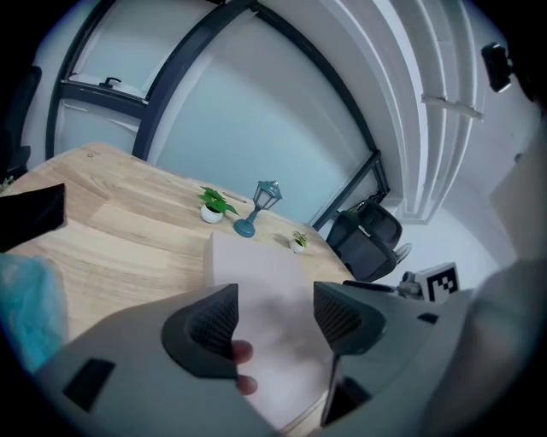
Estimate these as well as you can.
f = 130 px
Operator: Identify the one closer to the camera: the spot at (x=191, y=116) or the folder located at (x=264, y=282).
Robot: The folder located at (x=264, y=282) is closer.
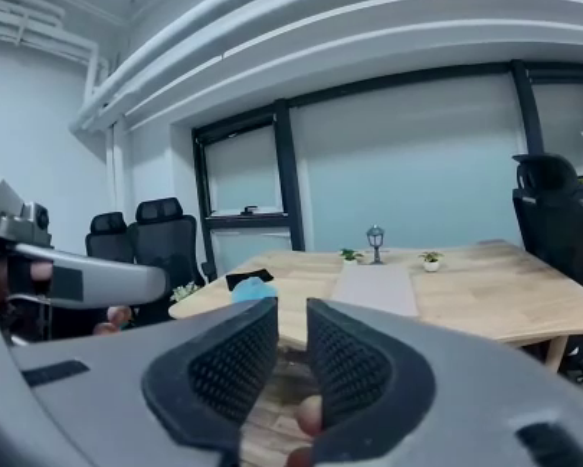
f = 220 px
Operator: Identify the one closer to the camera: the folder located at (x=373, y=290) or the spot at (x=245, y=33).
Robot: The folder located at (x=373, y=290) is closer.
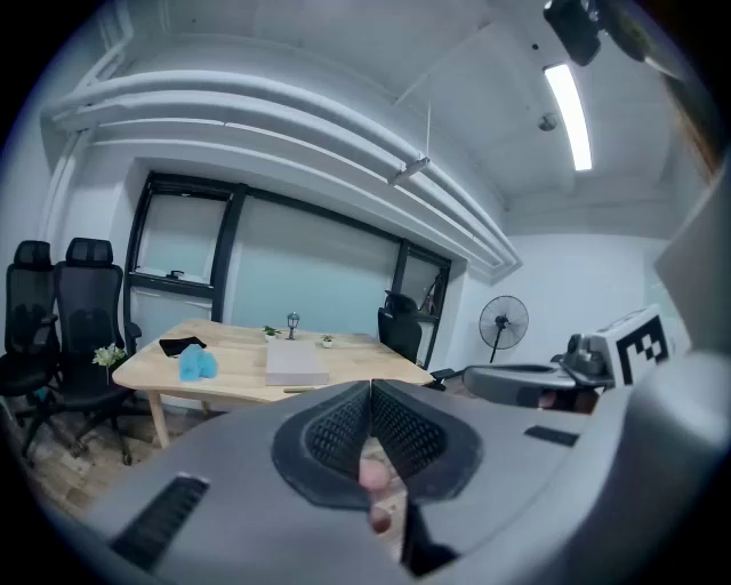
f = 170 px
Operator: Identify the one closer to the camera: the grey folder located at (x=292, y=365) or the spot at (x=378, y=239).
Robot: The grey folder located at (x=292, y=365) is closer.
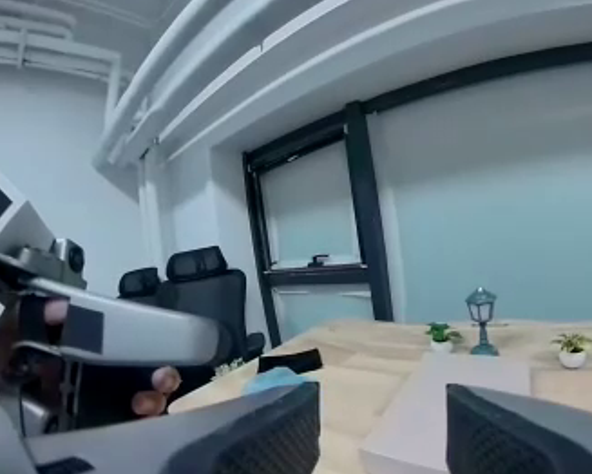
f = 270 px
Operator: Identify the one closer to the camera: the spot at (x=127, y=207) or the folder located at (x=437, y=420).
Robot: The folder located at (x=437, y=420) is closer.
